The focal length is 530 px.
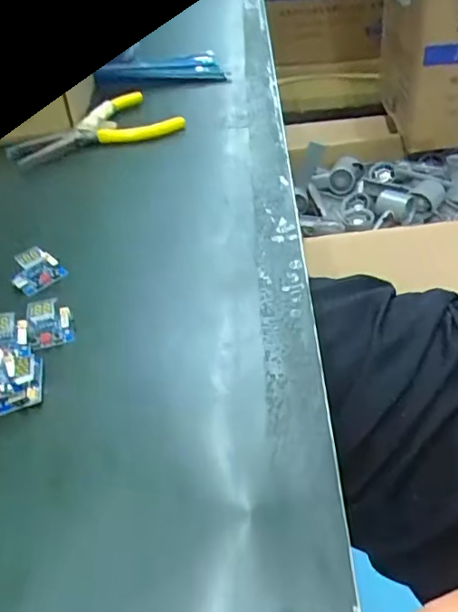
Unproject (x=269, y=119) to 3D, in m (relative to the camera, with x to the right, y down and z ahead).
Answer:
(0.038, -0.174, 0.494)

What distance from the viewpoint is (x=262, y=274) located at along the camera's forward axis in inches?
12.37

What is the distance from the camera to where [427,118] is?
3.520ft

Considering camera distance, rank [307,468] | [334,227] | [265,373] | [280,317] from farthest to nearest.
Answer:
[334,227] → [280,317] → [265,373] → [307,468]

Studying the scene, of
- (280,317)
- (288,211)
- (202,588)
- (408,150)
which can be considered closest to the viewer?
(202,588)

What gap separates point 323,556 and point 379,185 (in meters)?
1.034

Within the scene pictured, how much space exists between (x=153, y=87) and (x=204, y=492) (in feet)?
1.584

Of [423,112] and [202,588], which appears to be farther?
[423,112]

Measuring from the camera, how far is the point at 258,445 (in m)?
0.228

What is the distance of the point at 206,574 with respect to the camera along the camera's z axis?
7.51 inches

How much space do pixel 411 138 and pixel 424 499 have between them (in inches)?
39.09

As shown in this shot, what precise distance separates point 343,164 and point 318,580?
1.082 metres

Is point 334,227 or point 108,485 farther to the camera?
point 334,227

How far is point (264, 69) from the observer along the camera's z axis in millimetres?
587

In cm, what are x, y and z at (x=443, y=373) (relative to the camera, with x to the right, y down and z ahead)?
(12.7, 4.0, 31.6)

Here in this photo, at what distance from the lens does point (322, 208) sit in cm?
108.9

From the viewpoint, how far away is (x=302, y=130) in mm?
1455

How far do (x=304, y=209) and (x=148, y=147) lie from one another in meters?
0.731

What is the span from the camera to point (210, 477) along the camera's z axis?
0.720 feet

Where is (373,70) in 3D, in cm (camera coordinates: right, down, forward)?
(44.4, -72.6, 162.9)

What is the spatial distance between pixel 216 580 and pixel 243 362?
104mm

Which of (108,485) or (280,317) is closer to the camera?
(108,485)

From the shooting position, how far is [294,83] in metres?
1.654
